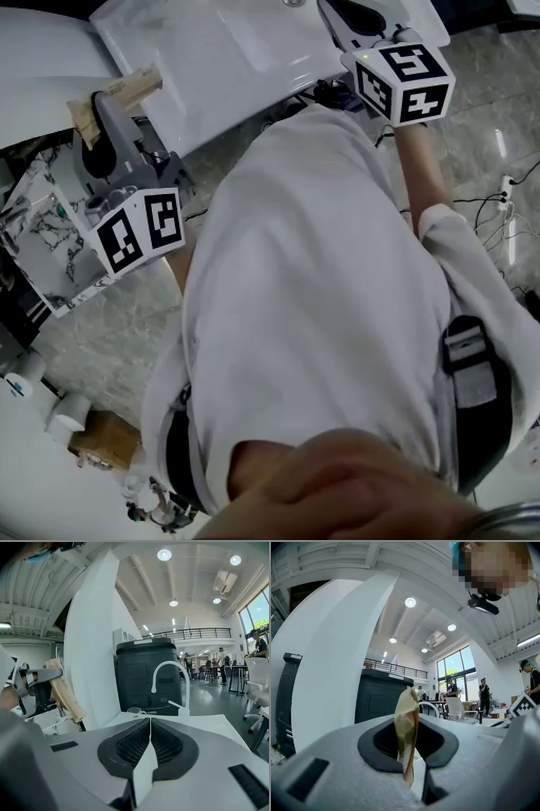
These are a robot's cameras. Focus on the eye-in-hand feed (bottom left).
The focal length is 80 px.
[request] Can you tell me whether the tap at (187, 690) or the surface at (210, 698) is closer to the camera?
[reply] tap at (187, 690)
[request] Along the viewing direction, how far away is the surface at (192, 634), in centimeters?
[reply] 407
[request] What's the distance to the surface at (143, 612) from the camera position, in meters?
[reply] 4.64
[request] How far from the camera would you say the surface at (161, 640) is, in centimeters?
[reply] 52
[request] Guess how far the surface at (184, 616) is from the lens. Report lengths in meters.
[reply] 3.83
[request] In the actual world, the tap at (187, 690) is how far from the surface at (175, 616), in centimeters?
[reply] 577
